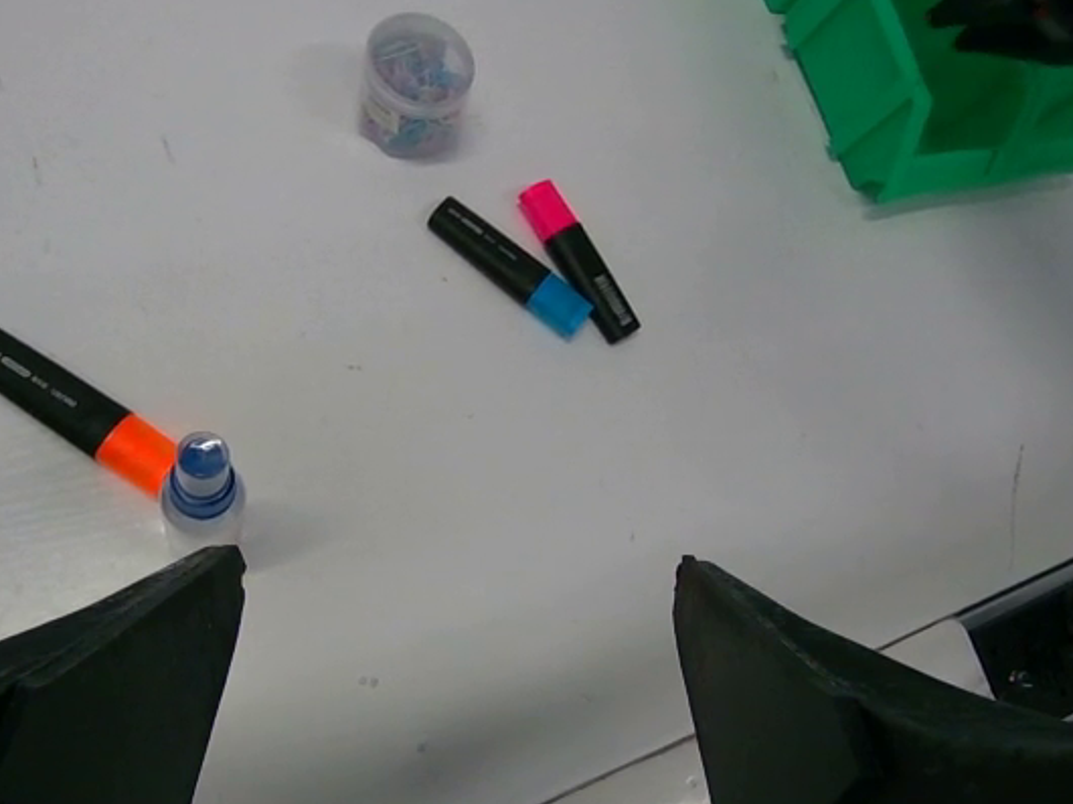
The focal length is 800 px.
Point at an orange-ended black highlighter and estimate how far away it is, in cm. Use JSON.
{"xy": [88, 418], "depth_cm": 35.2}
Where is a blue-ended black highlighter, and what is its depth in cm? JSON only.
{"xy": [555, 302], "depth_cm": 44.9}
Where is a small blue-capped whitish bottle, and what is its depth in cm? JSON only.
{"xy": [205, 499], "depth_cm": 27.0}
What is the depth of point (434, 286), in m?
0.444
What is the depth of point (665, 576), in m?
0.442
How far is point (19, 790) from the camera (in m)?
0.081
